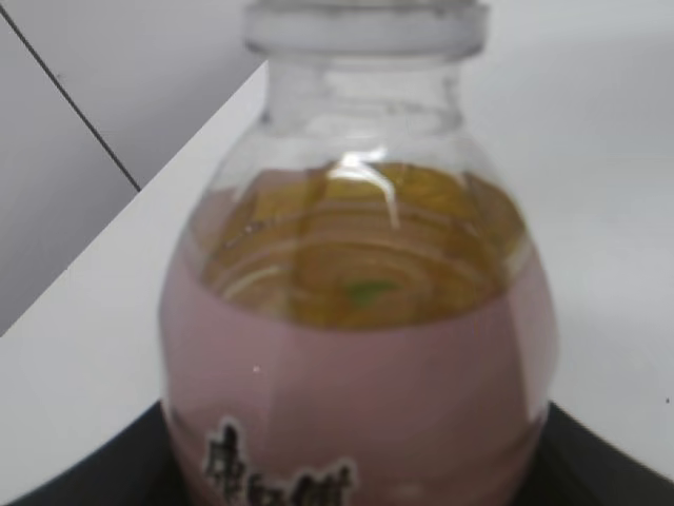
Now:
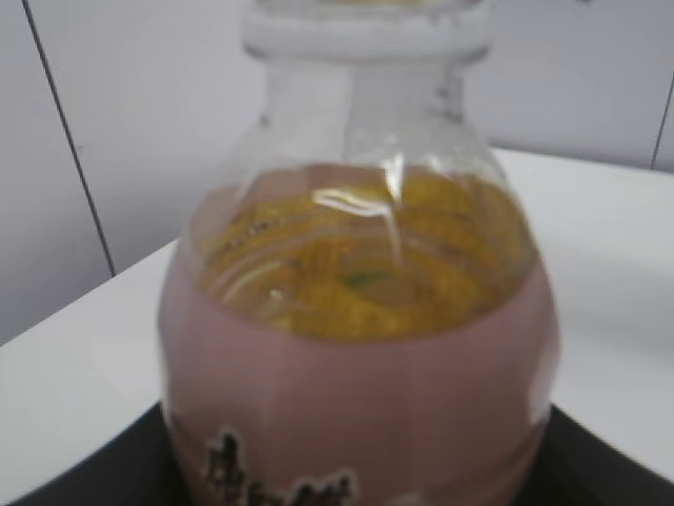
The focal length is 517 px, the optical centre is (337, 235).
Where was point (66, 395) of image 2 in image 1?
[117, 314]
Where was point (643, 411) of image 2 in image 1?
out of view
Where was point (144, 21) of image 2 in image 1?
out of view
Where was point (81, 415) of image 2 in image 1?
[134, 328]
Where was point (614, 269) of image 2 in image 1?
[647, 36]
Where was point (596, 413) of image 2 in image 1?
[646, 192]
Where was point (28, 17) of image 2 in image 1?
out of view
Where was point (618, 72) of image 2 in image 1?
out of view
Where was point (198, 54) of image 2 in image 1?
out of view
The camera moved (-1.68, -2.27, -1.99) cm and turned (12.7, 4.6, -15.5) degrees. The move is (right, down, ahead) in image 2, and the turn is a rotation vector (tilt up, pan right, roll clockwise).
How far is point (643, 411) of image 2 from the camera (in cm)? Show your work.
Match in image 1: out of view, so can't triangulate
Depth by eye ≈ 29.4 cm
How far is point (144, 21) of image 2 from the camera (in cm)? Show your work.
Match in image 1: out of view, so can't triangulate
Depth by eye ≈ 49.6 cm
